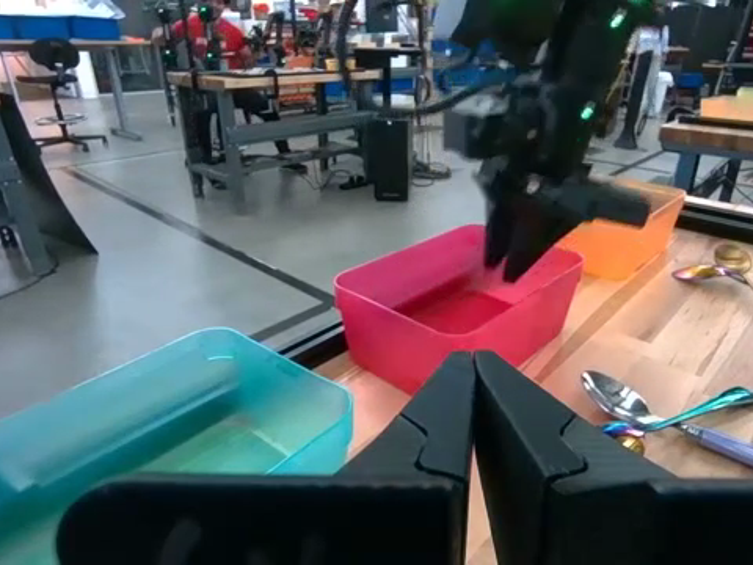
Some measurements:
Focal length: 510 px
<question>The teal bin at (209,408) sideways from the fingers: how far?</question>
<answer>Measured sideways from the fingers, the position of the teal bin at (209,408) is 14.6 centimetres left.</answer>
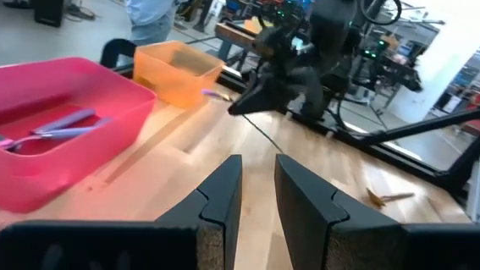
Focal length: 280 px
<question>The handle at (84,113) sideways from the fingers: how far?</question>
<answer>Measured sideways from the fingers, the position of the handle at (84,113) is 20.8 centimetres left.</answer>
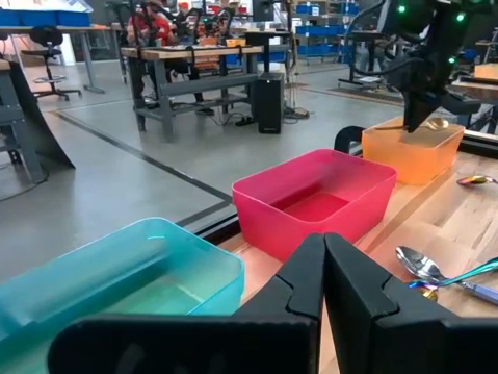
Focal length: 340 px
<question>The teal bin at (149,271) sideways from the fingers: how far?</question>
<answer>Measured sideways from the fingers, the position of the teal bin at (149,271) is 14.6 centimetres left.</answer>
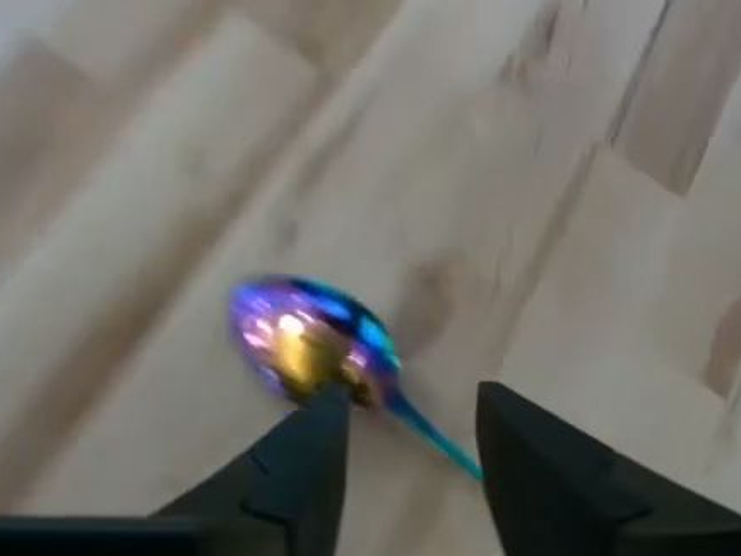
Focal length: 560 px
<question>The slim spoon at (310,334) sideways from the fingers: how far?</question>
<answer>Measured sideways from the fingers, the position of the slim spoon at (310,334) is 2.6 centimetres left.</answer>
